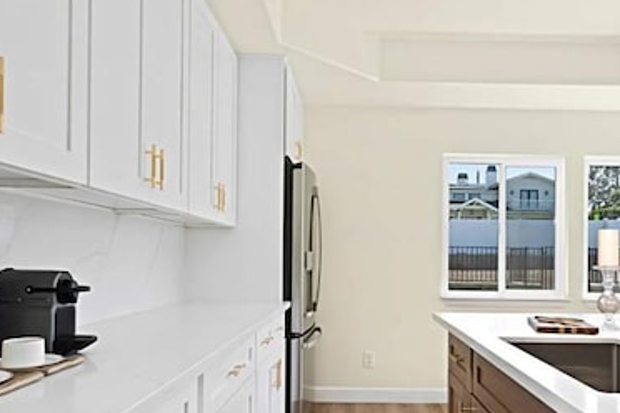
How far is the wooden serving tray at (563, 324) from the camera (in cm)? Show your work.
Edge pixels: (528, 324), (598, 326)
Real span ≈ 26.5 cm
Apparent span = √((598 - 528)² + (326 - 324)²) = 70 px
Focal length ≈ 620 px
Depth = focal length × real span / apparent span = 620 × 26.5 / 70 = 234.7 cm
